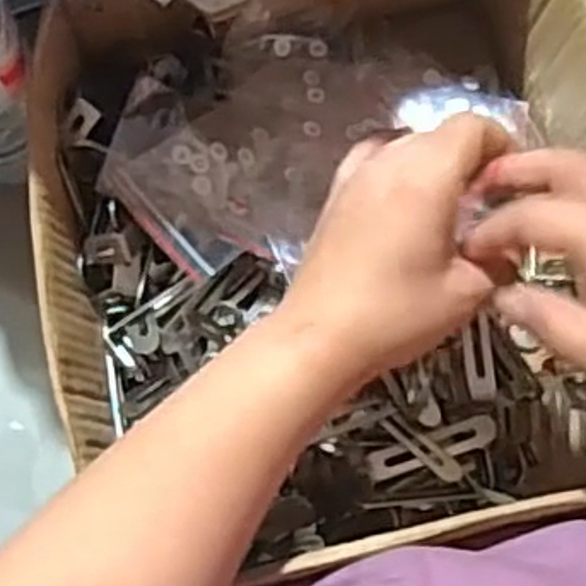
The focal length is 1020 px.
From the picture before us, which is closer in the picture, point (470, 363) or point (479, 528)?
point (479, 528)

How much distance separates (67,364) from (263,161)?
0.154 m

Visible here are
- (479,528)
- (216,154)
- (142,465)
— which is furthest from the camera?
(216,154)

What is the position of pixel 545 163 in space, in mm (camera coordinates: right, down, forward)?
(101, -52, 412)

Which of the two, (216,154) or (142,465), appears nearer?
(142,465)

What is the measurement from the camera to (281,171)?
1.757 ft

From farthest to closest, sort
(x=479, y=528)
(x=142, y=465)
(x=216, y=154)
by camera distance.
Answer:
(x=216, y=154)
(x=479, y=528)
(x=142, y=465)

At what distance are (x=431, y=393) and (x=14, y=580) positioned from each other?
9.70 inches

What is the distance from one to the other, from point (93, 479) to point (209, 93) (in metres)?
0.247

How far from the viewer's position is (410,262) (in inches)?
16.05

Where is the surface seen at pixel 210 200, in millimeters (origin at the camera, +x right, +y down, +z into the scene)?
(-42, -47, 516)

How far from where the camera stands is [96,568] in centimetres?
37.0

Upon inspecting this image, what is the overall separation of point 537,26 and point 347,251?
0.200m

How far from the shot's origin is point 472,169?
16.60 inches

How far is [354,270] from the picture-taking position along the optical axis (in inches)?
16.06

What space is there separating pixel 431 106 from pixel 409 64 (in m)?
0.035

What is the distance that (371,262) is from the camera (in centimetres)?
40.7

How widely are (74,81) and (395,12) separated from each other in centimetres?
18.4

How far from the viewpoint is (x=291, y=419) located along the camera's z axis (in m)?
0.400

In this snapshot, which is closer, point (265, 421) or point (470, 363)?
point (265, 421)

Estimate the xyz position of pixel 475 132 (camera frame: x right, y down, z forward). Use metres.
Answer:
(0.074, -0.065, 0.417)

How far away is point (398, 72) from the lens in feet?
1.880

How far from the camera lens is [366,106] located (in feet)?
1.853
